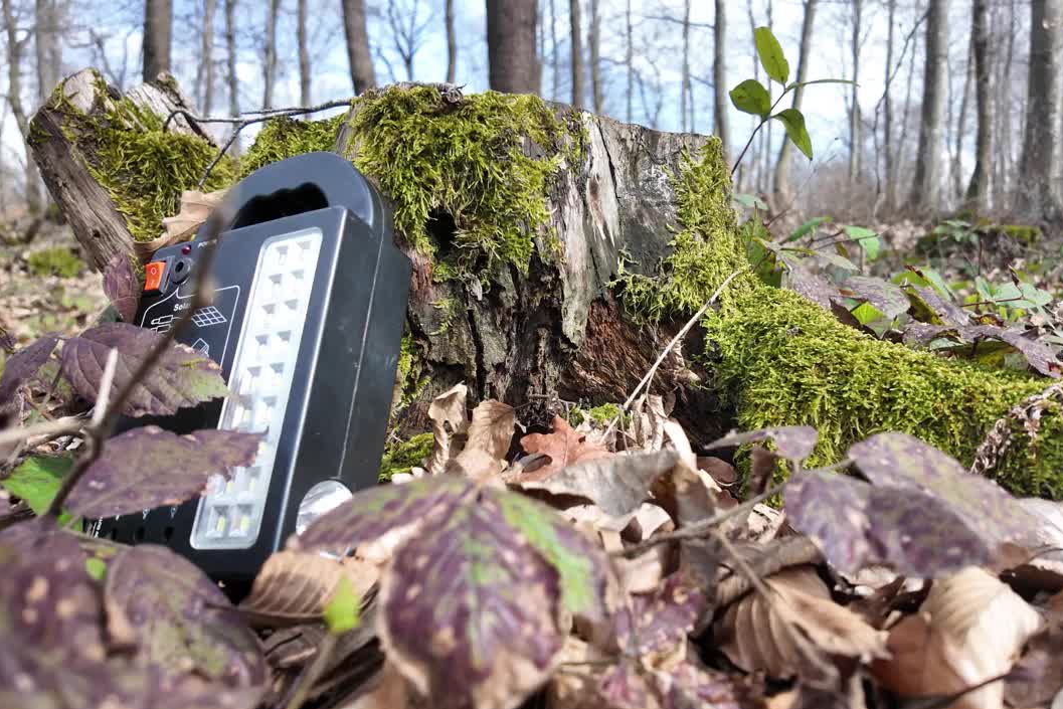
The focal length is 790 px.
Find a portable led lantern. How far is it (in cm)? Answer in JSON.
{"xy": [283, 354], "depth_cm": 35.1}
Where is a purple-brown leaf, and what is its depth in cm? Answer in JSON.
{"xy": [472, 613], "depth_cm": 19.8}
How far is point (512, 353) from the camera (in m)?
0.485
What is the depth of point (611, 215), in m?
0.493
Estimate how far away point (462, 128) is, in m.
0.453
